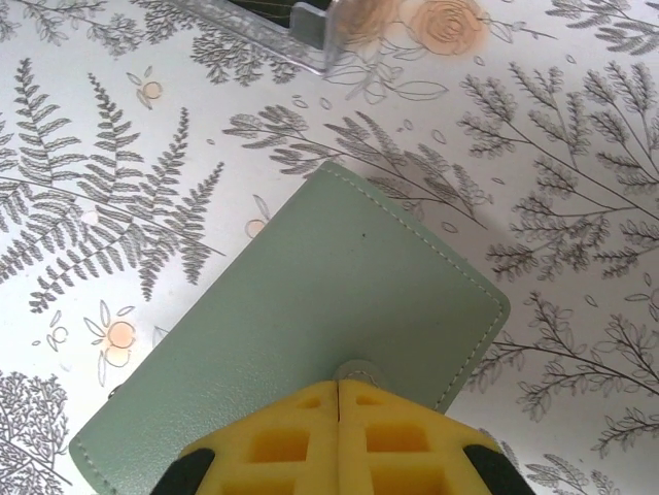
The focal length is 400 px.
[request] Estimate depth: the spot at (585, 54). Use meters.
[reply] 0.164 m
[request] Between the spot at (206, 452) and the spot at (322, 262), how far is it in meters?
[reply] 0.064 m
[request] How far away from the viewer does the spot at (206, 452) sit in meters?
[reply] 0.063 m
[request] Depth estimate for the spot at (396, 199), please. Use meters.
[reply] 0.159 m
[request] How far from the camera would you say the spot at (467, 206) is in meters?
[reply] 0.158 m
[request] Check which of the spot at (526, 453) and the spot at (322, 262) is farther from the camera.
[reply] the spot at (526, 453)
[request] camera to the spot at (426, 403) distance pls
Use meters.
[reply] 0.112 m
